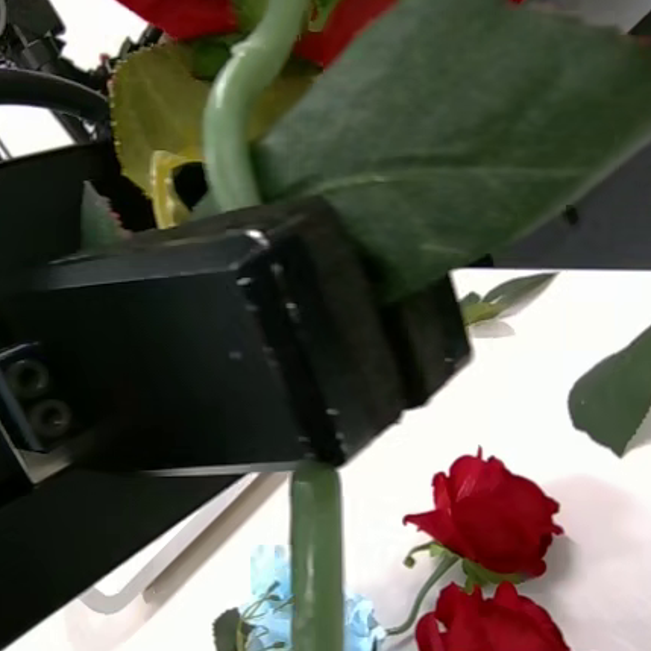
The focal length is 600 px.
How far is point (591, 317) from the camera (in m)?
0.492
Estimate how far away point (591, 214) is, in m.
2.001
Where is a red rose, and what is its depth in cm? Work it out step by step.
Position in the image: (489, 515)
Edges: (433, 480), (546, 550)
Size in the image = sqrt((546 - 433)^2 + (550 - 480)^2) = 133 px
True size: about 7.9 cm
Distance from the camera = focal length * true size / size in the image = 600 * 7.9 / 133 = 35.6 cm
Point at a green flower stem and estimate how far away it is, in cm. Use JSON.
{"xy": [442, 569], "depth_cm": 40.1}
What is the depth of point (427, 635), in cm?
32.0
